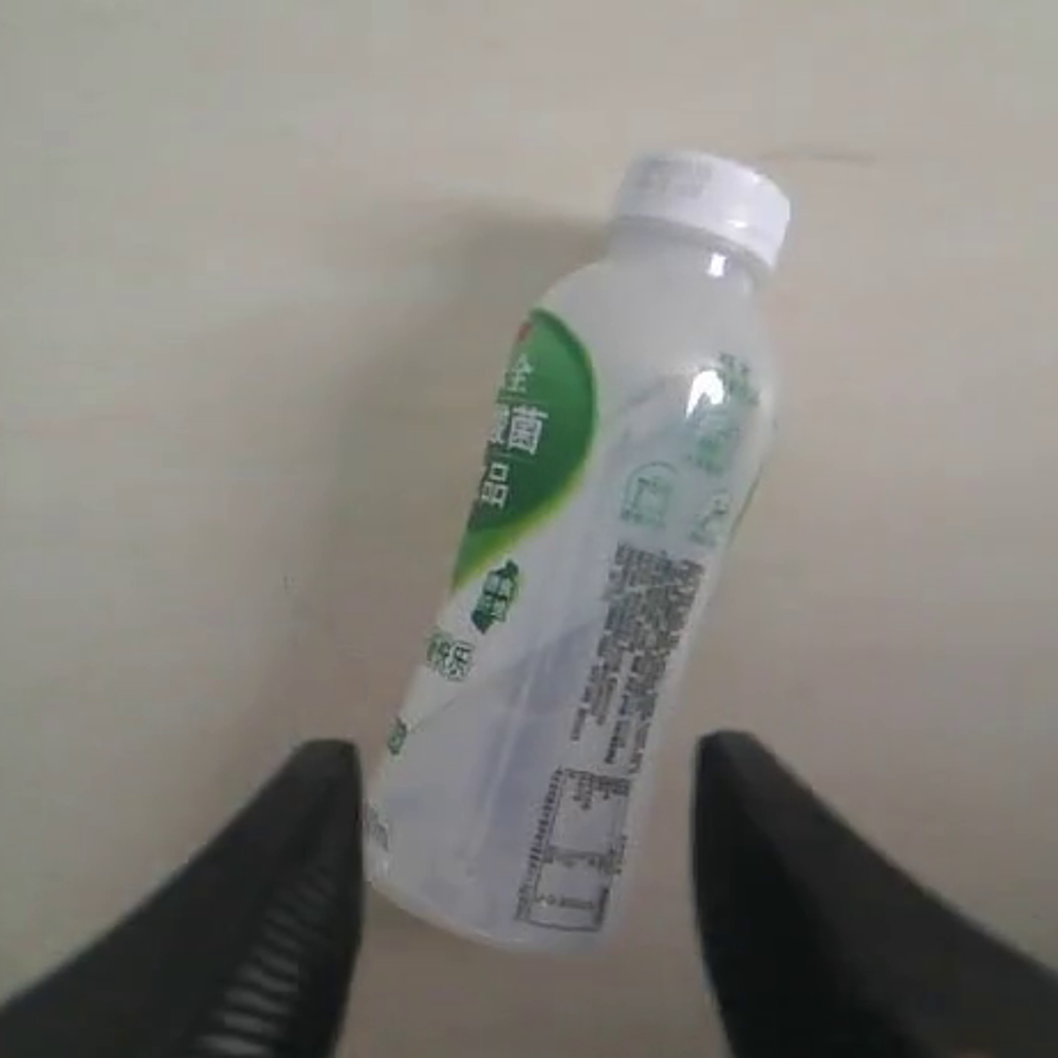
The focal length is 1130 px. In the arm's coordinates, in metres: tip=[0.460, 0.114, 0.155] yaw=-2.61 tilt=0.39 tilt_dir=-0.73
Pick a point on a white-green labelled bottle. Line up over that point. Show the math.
White-green labelled bottle: pixel (588, 572)
Where the gripper would land: (582, 675)
Offset right in the picture ≈ 0.001 m
Offset up in the picture ≈ 0.021 m
Picture right, in the arm's axes = (cos(yaw), sin(yaw)) = (cos(-2.61), sin(-2.61)) = (-0.862, -0.507)
Picture up, in the arm's axes = (-sin(yaw), cos(yaw)) = (0.507, -0.862)
Move = offset right · picture right + offset up · picture up = 0.001 · (-0.862, -0.507) + 0.021 · (0.507, -0.862) = (0.010, -0.019) m
Goal = tip + move = (0.460, 0.114) + (0.010, -0.019) = (0.470, 0.095) m
Length of the move = √(0.010² + (-0.019)²) = 0.021 m
Lined up before the move (within 0.02 m)? 0.021 ≥ 0.02, so no
